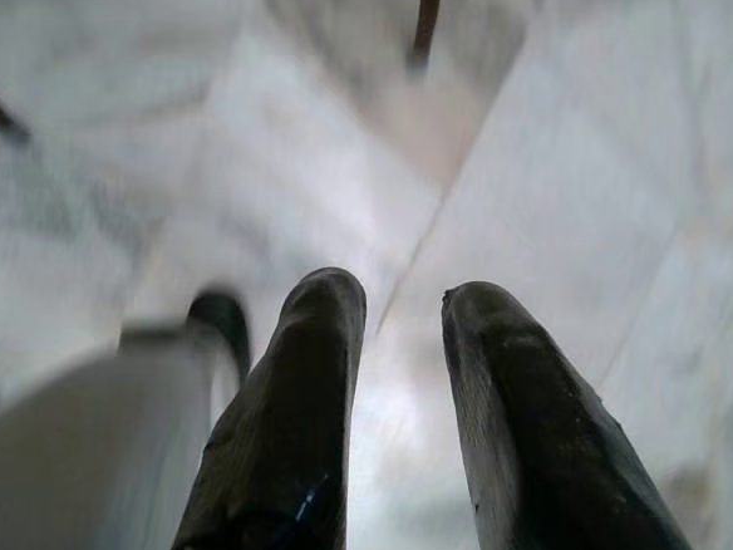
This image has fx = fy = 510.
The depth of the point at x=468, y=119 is 65.3 cm.
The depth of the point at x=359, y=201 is 63.9 cm.
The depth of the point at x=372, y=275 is 64.6 cm.
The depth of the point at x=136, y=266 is 59.6 cm.
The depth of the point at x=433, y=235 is 65.7 cm.
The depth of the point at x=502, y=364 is 6.7 cm.
